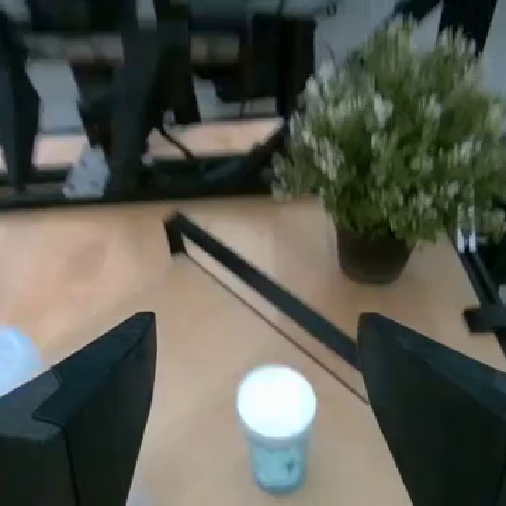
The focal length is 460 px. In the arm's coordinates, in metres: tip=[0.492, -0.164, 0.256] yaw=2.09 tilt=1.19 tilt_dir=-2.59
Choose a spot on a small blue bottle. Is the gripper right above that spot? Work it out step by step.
Small blue bottle: at (274, 425)
Spot straight below the gripper: (258, 440)
Error right in the picture ≈ 0.005 m
Error up in the picture ≈ 0.005 m
Picture right, in the arm's axes = (cos(yaw), sin(yaw)) = (cos(2.09), sin(2.09)) = (-0.496, 0.868)
Picture up, in the arm's axes = (-sin(yaw), cos(yaw)) = (-0.868, -0.496)
Move = error right × picture right + error up × picture up = 0.005 × (-0.496, 0.868) + 0.005 × (-0.868, -0.496) = (-0.007, 0.002) m
Target = tip + move = (0.492, -0.164) + (-0.007, 0.002) = (0.485, -0.162) m
Distance to move = √((-0.007)² + 0.002²) = 0.007 m
Lined up (within 0.02 m)? 0.007 < 0.02, so yes
